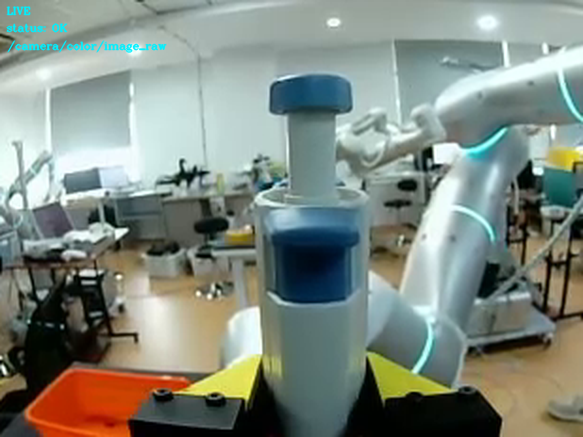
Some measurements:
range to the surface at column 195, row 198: 4.0 m
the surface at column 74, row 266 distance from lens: 1.7 m
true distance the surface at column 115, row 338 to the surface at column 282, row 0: 3.2 m
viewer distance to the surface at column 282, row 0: 3.3 m
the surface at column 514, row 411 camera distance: 1.4 m
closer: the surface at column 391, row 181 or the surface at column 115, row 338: the surface at column 115, row 338
